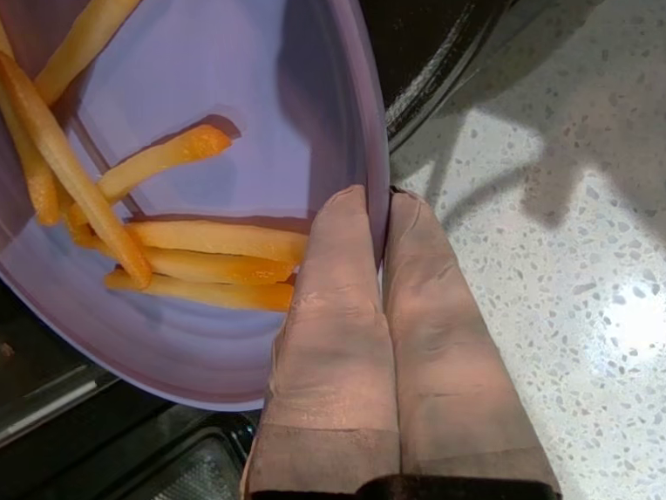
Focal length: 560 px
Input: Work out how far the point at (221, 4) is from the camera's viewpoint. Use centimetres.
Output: 14.0
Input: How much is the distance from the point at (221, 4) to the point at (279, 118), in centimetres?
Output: 3.2
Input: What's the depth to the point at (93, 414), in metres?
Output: 0.256
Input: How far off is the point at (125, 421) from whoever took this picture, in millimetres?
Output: 265
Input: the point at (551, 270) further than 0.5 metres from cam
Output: no
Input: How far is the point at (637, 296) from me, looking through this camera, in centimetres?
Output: 19.5
